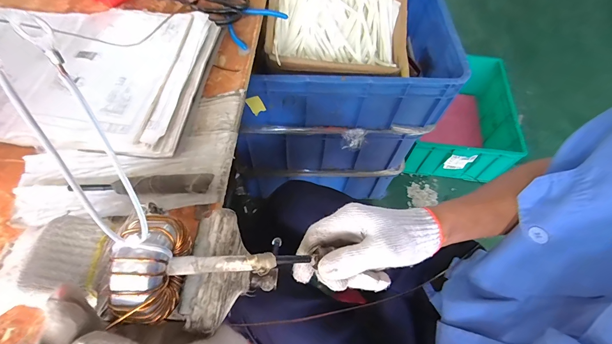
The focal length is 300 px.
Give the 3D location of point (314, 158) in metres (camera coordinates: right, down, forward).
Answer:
(0.027, -0.043, 0.987)

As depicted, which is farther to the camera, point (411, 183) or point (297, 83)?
point (411, 183)

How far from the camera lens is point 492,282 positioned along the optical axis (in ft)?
1.248

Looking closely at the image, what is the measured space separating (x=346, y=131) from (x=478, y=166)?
67.4 centimetres

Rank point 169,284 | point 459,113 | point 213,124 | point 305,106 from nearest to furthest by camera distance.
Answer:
point 169,284 → point 213,124 → point 305,106 → point 459,113

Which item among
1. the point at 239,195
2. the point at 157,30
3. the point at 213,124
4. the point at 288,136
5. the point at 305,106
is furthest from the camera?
the point at 239,195

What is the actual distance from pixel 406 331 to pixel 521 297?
18.3 centimetres

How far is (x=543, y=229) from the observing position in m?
0.300

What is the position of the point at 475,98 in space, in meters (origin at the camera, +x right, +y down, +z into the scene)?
(0.790, -0.343, 1.421)

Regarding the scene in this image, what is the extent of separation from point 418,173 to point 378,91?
2.282ft

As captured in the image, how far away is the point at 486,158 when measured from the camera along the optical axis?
3.711ft

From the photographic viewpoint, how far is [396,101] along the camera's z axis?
726mm

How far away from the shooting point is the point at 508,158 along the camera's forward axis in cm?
110.2

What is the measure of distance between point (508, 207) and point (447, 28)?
602 millimetres

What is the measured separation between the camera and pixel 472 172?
121.0 centimetres

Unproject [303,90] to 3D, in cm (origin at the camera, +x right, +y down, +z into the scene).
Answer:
(-0.5, -18.7, 69.7)

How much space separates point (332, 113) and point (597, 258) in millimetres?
580

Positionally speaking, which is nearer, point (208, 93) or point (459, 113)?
point (208, 93)

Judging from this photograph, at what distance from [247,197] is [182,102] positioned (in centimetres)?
77.7

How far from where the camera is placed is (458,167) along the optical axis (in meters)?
1.205

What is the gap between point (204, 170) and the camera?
0.448 m

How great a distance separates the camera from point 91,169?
443mm

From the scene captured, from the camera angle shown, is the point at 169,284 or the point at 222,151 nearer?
the point at 169,284
